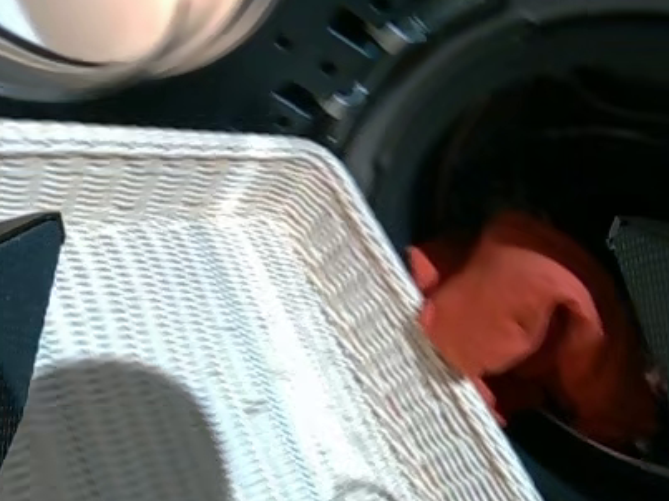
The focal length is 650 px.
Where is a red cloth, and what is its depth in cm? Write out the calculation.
Location: (525, 312)
Edge pixels: (460, 370), (622, 307)
Span in pixels = √((622 - 460)² + (370 - 307)²) = 174 px
True span ≈ 10.5 cm
Distance from the camera = focal length × true span / span in pixels = 650 × 10.5 / 174 = 39.2 cm
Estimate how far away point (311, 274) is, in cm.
46.8
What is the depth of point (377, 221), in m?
0.463
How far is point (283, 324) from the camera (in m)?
0.425
